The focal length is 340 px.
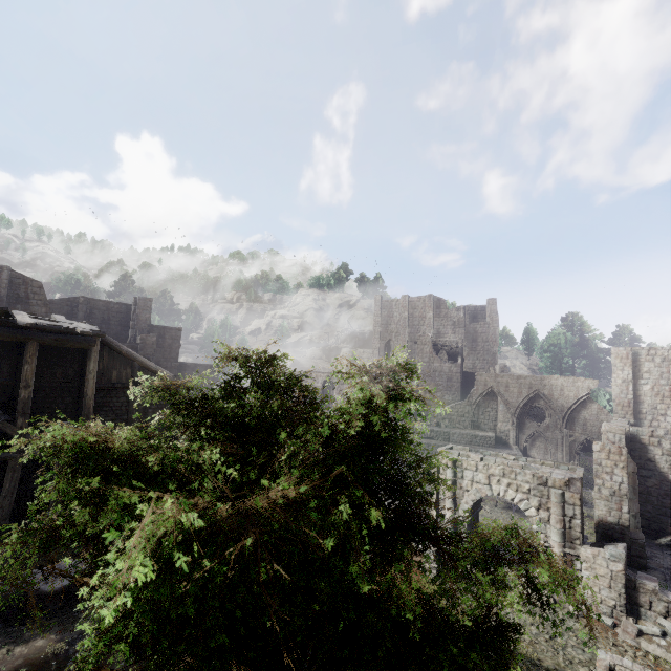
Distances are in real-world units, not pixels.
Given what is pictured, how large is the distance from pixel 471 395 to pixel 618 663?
2670 cm

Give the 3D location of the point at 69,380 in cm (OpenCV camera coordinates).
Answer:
(-1362, 228, 1719)

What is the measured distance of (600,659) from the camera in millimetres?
9805

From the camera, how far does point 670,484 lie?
62.3ft

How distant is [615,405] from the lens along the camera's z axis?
2836cm

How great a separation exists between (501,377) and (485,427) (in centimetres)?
532

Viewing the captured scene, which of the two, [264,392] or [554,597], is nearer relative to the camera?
[264,392]

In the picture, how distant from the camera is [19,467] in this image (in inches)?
550

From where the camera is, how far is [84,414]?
1579cm

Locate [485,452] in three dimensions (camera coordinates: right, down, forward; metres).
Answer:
(8.01, 6.22, 17.86)

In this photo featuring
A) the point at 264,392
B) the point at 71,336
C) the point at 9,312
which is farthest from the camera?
the point at 71,336

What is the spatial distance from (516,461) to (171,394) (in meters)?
16.5

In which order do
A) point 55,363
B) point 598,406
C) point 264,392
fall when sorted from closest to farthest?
point 264,392 < point 55,363 < point 598,406

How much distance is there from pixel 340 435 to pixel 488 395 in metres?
34.5

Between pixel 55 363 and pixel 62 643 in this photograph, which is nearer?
pixel 62 643

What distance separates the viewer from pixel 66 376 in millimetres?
17094

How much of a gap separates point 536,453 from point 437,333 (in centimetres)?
2746

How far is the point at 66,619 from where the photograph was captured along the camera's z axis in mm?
10305

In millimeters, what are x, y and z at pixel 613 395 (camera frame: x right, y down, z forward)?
(23659, 5124, 28516)

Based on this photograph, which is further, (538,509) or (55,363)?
(55,363)

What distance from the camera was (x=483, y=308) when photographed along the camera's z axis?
63.2 metres

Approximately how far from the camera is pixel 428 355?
1871 inches

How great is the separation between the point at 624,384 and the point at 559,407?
522 cm
